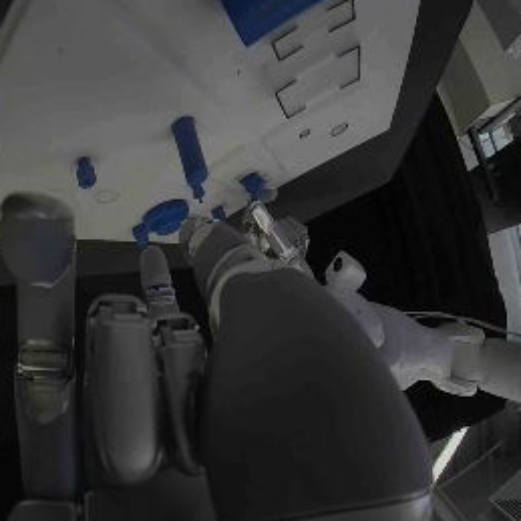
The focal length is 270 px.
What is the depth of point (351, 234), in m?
1.279
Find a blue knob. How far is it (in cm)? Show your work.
Location: (165, 220)
Edge pixels: (134, 234), (188, 207)
Apparent span = sqrt((188 - 134)^2 + (234 - 207)^2) = 60 px
Physical span: about 7.7 cm
Distance from the camera = focal length * physical span / apparent span = 270 * 7.7 / 60 = 34.6 cm
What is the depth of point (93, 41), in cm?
9.2
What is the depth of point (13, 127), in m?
0.107
